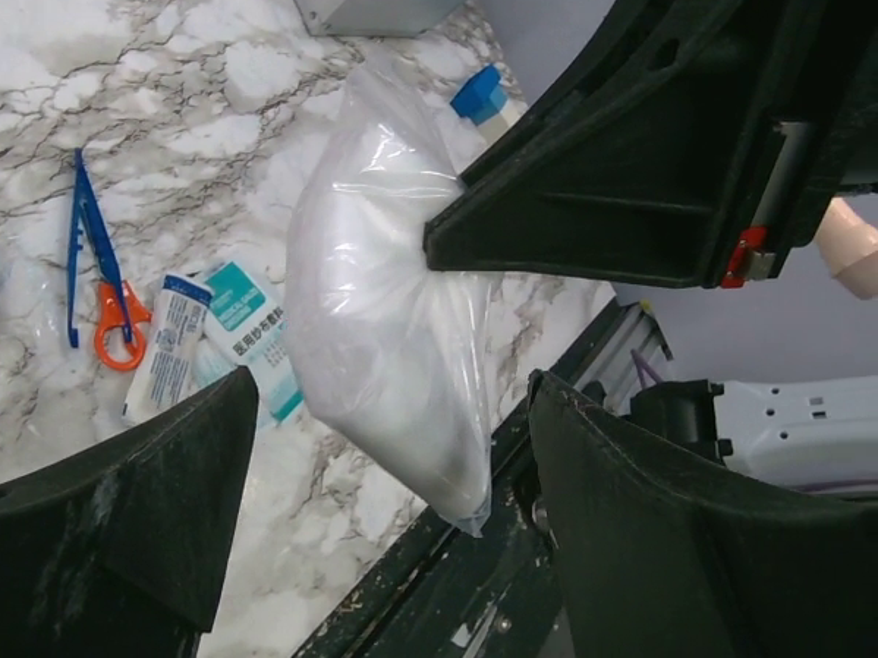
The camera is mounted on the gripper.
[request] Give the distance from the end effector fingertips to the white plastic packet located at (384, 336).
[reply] roughly 2.0 cm
